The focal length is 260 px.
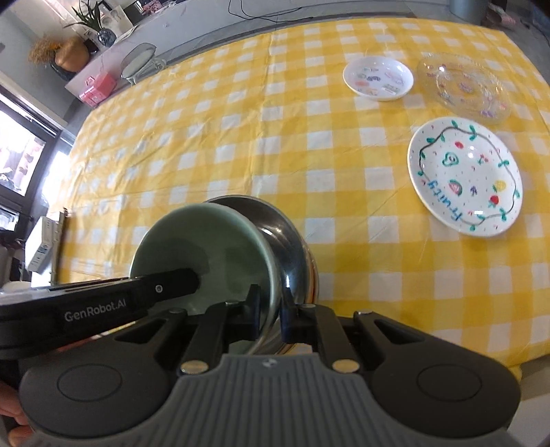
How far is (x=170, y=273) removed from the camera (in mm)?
133

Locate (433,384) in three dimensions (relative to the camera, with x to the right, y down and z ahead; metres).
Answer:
(0.038, 0.036, 0.044)

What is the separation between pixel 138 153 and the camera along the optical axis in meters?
0.40

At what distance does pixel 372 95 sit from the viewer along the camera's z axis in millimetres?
280

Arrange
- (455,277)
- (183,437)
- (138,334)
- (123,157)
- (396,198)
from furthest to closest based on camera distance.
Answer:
(123,157), (396,198), (455,277), (138,334), (183,437)

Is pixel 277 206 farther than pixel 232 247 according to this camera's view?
Yes

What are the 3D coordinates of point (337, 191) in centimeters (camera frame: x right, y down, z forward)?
(6.9, -4.2, 26.0)

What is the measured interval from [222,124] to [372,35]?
30.5cm

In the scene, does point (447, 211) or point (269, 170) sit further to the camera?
point (269, 170)

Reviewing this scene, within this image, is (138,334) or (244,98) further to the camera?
(244,98)

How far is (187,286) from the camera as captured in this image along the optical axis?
14.6 cm

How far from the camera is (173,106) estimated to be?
0.41m

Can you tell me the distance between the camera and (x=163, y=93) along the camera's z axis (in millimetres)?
449

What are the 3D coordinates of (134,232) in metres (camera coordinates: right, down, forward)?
(-0.199, 0.002, 0.341)

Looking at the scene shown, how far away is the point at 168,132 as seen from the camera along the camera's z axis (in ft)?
1.27

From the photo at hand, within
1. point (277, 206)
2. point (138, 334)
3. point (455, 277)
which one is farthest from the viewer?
point (277, 206)

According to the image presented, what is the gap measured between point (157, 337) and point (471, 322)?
0.822 ft

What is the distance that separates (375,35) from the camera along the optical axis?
32.0 centimetres

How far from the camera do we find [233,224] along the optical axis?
0.13m

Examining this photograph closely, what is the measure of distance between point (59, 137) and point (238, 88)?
105.70 inches

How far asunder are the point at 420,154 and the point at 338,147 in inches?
3.71

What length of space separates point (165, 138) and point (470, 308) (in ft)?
1.56

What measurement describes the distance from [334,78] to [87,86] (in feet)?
7.31
